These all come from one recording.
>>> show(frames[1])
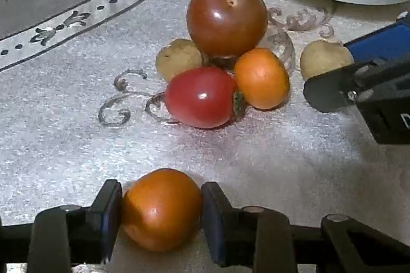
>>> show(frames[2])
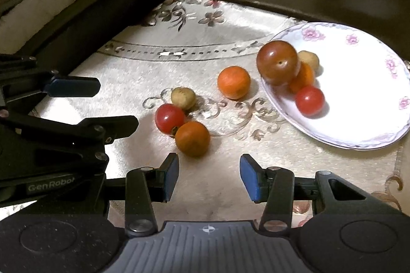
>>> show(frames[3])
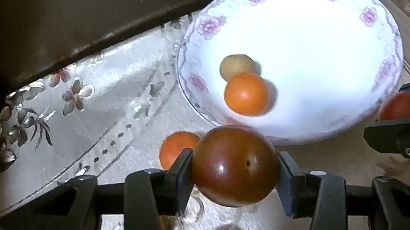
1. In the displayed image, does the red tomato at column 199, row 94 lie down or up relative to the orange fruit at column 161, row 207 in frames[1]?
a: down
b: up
b: up
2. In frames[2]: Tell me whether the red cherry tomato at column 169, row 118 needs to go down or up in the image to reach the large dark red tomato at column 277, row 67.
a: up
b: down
a: up
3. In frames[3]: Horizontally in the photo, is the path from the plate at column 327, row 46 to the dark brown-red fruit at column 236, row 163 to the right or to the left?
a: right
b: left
b: left
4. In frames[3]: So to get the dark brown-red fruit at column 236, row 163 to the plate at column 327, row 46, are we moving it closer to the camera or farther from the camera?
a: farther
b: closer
a: farther
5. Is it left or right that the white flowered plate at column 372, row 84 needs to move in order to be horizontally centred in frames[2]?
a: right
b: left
b: left
